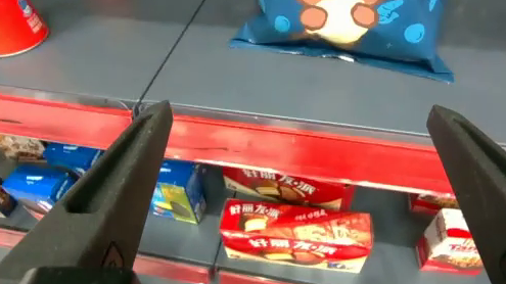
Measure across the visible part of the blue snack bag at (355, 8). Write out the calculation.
True span ≈ 15.7 cm
Edge pixels: (259, 7), (442, 10)
Span in the image = sqrt((442 - 259)^2 + (10 - 7)^2) = 183 px
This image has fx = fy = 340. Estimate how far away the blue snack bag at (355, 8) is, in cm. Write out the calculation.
Distance = focal length * true span / span in the image = 340 * 15.7 / 183 = 29.2 cm
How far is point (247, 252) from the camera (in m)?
0.562
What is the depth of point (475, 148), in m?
0.098
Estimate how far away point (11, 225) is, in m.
0.637
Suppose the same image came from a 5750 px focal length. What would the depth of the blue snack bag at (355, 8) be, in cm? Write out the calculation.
Distance = focal length * true span / span in the image = 5750 * 15.7 / 183 = 493.3 cm
